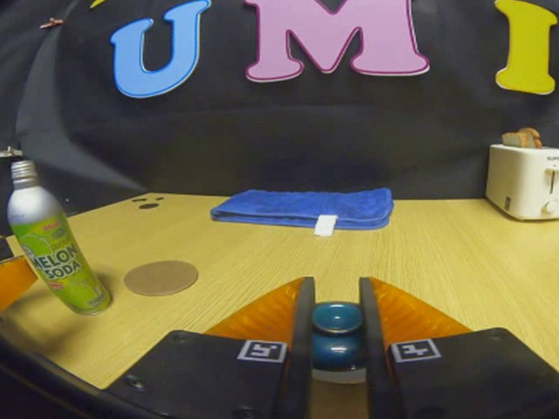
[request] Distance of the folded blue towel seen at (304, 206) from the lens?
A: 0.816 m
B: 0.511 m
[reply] B
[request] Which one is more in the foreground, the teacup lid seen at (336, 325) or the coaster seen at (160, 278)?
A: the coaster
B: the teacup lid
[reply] B
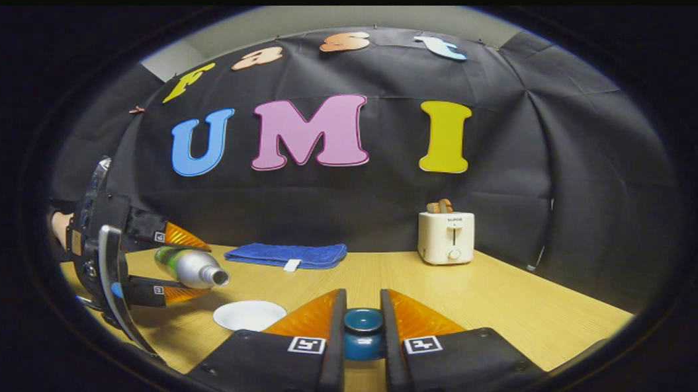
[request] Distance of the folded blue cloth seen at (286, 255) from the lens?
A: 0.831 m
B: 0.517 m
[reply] B
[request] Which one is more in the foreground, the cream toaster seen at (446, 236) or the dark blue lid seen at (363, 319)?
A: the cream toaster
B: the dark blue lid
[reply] B
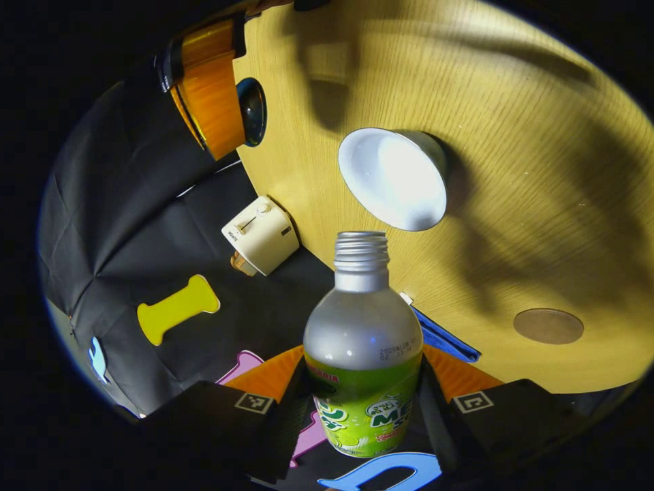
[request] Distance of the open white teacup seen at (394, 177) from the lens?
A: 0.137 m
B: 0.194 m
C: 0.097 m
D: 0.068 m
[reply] A
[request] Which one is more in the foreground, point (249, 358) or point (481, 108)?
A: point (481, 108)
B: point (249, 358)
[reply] A
